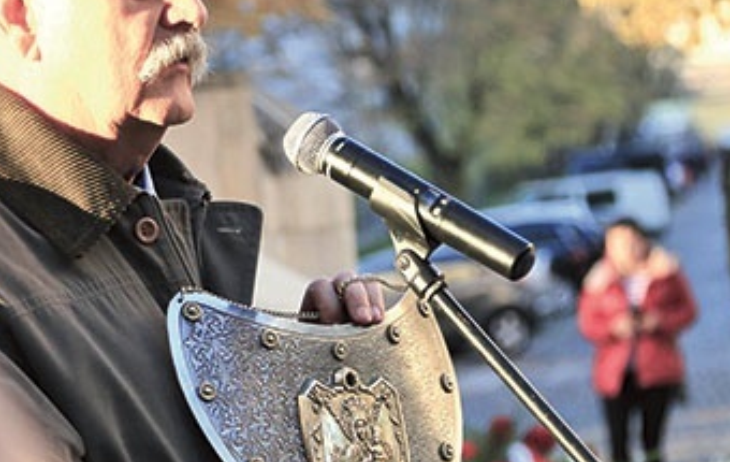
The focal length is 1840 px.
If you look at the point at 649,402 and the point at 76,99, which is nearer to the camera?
the point at 76,99

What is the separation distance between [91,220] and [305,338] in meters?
0.31

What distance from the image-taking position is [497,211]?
104 ft

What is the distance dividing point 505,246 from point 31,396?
1.90ft

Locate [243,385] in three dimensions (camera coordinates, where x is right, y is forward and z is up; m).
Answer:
(-0.15, 2.21, -0.19)

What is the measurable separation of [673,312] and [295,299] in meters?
3.61

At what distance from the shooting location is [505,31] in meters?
37.9

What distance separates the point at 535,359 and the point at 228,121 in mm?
12939

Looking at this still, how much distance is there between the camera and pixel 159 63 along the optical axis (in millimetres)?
2375

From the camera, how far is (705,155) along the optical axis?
7298cm

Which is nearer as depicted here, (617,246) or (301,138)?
(301,138)

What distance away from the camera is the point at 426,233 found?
2.27 meters

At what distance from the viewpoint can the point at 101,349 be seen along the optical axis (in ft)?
6.99

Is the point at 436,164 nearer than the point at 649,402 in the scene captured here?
No

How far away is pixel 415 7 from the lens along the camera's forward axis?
117 ft

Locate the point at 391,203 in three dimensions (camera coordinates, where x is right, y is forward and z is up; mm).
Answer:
(33, 2279, 35)

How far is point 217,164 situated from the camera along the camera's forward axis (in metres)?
8.93

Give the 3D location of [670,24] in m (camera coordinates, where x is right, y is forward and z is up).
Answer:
(2.63, 15.87, 1.77)

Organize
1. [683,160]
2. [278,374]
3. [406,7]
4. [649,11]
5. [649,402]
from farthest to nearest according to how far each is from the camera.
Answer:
1. [683,160]
2. [406,7]
3. [649,11]
4. [649,402]
5. [278,374]

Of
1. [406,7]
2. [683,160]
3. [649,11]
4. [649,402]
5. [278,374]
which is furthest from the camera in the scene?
[683,160]

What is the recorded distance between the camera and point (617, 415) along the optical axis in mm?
9687

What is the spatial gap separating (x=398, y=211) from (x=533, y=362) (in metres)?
19.2

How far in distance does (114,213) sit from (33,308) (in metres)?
0.21
